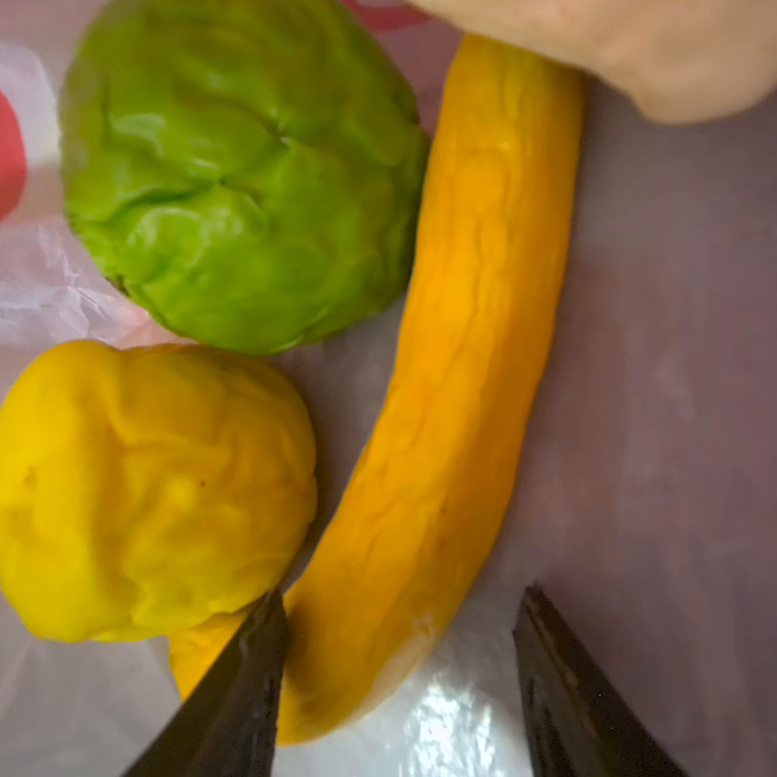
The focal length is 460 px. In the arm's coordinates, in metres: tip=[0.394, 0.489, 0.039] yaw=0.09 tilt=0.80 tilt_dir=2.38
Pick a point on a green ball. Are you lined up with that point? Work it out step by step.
Green ball: pixel (244, 139)
Where the gripper would land if it went straight down: (392, 619)
Error right in the picture ≈ -0.005 m
Error up in the picture ≈ 0.082 m
Picture right, in the arm's axes = (cos(yaw), sin(yaw)) = (cos(0.09), sin(0.09)) = (0.996, 0.090)
Picture up, in the arm's axes = (-sin(yaw), cos(yaw)) = (-0.090, 0.996)
Move = error right × picture right + error up × picture up = -0.005 × (0.996, 0.090) + 0.082 × (-0.090, 0.996) = (-0.012, 0.081) m
New position = tip + move = (0.394, 0.489) + (-0.012, 0.081) = (0.382, 0.570) m
Distance to move = √((-0.012)² + 0.081²) = 0.082 m
Lined up (within 0.02 m)? 0.082 ≥ 0.02, so no
